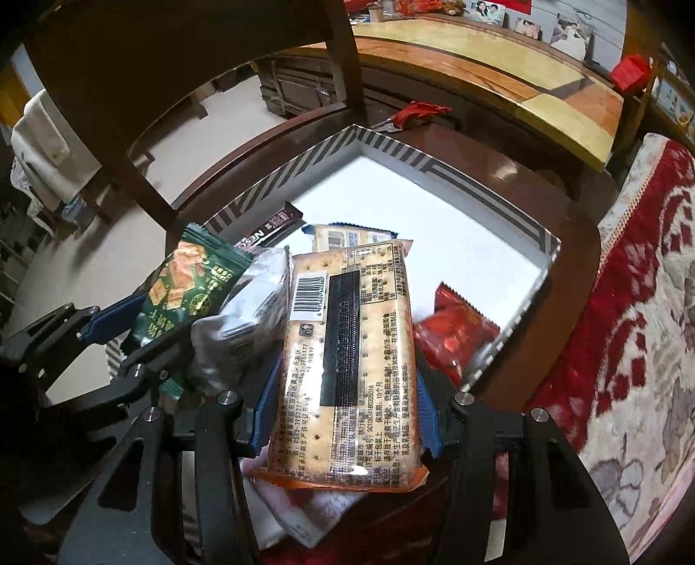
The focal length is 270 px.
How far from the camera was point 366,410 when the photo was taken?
3.47 inches

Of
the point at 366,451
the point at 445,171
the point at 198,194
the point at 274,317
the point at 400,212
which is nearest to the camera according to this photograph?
the point at 366,451

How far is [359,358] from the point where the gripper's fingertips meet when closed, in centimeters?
3.1

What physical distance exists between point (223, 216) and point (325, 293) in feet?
0.486

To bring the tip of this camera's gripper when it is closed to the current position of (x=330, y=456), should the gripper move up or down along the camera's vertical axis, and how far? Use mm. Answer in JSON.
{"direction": "down", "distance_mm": 25}

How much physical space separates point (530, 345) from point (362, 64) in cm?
65.5

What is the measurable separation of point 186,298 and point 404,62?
0.552 meters

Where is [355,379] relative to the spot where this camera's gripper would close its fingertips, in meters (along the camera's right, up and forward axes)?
(0.003, 0.002, -0.034)

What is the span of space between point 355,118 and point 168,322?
334mm

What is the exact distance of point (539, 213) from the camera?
19.7cm

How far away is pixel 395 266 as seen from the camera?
0.117 meters

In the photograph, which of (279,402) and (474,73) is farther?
(474,73)

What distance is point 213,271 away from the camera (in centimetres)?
13.6

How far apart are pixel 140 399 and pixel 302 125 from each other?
1.205 ft

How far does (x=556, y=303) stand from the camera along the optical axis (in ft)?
0.525

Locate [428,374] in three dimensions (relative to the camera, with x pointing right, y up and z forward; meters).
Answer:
(0.031, -0.033, 0.091)

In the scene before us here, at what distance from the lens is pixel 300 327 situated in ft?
0.369

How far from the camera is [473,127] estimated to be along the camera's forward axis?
0.400 metres

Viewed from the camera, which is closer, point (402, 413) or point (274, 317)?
point (402, 413)

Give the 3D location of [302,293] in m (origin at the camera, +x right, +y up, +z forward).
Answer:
(-0.019, -0.004, 0.122)

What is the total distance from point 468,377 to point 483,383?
0.043 metres

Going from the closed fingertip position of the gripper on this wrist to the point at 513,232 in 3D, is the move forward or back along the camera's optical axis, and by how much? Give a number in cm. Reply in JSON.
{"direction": "forward", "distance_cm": 4.6}

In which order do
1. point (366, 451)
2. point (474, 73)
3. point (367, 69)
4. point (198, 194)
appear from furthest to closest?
point (367, 69) > point (474, 73) > point (198, 194) > point (366, 451)

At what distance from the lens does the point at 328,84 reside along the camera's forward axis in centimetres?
66.8

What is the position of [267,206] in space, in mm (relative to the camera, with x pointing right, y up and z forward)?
(-71, 73, 235)

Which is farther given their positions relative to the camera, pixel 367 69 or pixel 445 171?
pixel 367 69

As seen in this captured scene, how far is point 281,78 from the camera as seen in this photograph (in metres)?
0.864
